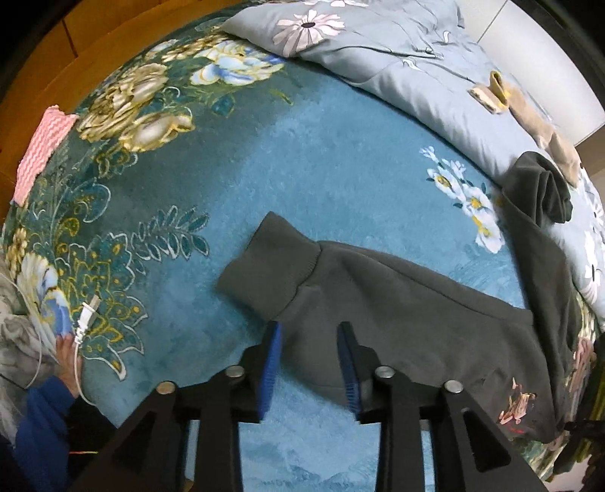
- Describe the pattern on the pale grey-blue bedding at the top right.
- It has pale flowers with dark centres and thin, line-drawn stems.
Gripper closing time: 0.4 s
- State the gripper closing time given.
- The gripper closing time is 0.4 s.
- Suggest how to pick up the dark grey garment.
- Pinch a raised fold, then lift slowly.
- How far is the point @ [416, 314] away from the spot at pixel [342, 271] (centimeters)? Round it.
- approx. 9 cm
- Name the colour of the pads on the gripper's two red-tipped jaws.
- The tips aren't red; they're blue and black.
- At what distance from the camera does the point @ [416, 314] appear (centimeters)? Round it.
- approx. 21 cm
